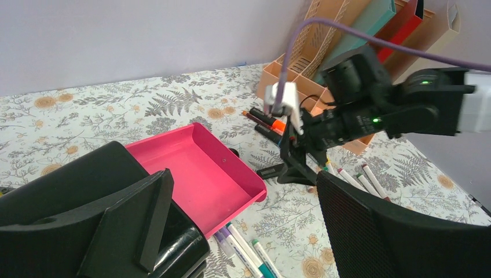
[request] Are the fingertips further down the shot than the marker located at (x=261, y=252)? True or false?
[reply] False.
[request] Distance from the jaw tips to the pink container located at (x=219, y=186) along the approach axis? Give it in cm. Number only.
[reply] 11.3
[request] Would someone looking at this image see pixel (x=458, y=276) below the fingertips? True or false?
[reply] True.
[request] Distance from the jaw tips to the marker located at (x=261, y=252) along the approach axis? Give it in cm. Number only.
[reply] 4.9
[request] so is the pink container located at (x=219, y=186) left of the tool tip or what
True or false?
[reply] True.
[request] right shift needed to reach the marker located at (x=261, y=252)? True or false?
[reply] True.
